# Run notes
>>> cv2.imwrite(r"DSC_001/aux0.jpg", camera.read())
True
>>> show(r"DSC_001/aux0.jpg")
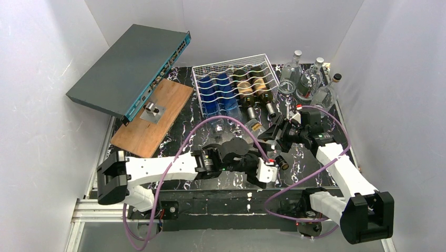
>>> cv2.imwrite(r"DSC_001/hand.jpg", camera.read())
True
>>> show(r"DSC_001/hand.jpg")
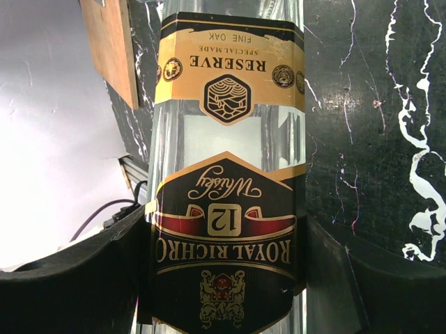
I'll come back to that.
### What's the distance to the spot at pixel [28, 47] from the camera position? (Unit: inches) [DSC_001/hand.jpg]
roughly 26.8 inches

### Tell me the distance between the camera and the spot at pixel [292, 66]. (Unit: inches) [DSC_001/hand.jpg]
roughly 4.7 inches

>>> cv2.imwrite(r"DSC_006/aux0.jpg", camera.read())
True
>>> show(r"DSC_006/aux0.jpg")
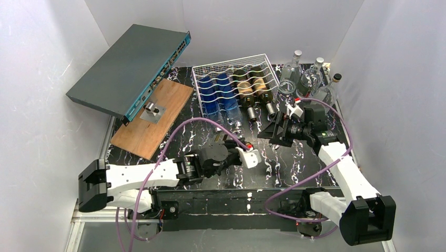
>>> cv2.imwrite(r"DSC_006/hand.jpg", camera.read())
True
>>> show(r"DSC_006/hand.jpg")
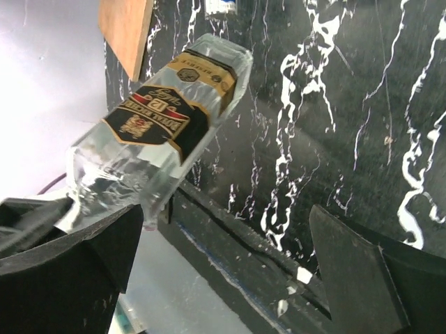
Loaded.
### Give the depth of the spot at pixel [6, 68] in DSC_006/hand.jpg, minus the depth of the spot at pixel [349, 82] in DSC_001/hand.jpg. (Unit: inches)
17.5 inches

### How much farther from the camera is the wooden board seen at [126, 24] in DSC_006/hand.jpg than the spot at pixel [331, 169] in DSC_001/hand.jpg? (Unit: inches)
12.0 inches

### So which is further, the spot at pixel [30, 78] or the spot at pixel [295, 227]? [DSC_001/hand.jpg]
the spot at pixel [30, 78]

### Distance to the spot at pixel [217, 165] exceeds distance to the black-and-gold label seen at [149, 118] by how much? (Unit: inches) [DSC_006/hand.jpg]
roughly 7.7 inches

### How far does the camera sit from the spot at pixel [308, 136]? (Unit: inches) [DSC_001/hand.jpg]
roughly 10.7 inches

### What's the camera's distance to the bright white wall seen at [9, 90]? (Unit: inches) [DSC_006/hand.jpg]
roughly 26.9 inches

